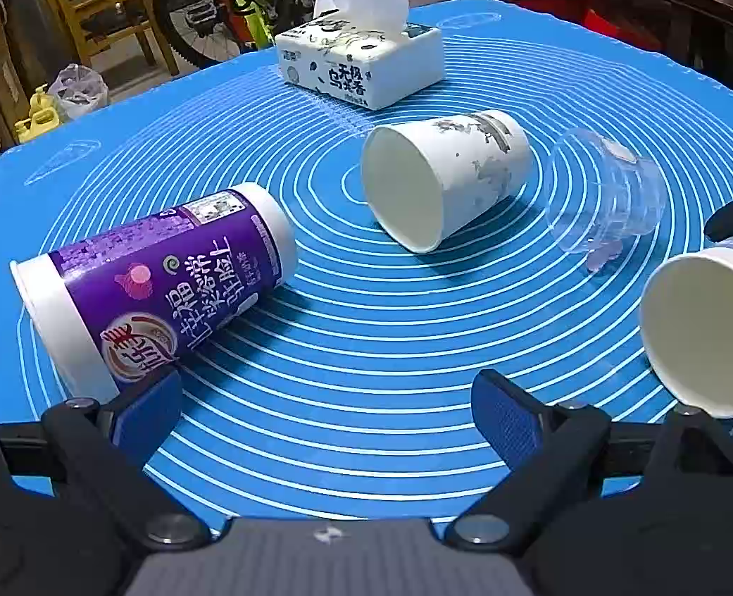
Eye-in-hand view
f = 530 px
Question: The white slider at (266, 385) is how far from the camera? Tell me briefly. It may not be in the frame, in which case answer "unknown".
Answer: unknown

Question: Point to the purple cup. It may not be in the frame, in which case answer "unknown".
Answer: (160, 282)

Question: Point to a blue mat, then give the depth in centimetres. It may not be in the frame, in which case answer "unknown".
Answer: (365, 388), 22.4 centimetres

